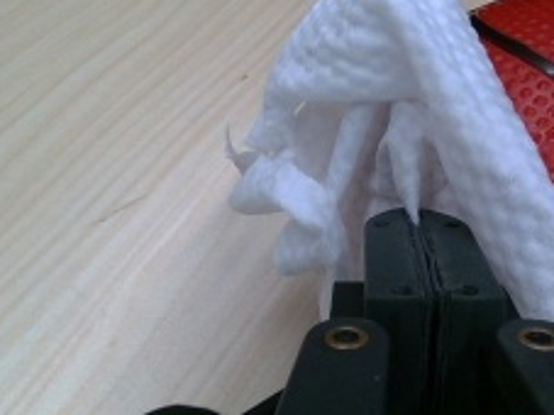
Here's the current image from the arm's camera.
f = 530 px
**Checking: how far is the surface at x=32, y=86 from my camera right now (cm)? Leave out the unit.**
27.1

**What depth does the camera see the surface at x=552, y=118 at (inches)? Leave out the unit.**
3.7

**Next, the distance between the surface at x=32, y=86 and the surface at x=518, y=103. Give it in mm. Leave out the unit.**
237

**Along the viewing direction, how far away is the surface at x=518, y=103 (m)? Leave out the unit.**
0.098

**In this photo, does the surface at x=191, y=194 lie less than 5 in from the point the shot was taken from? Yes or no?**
no

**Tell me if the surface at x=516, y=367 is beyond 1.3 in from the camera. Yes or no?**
yes

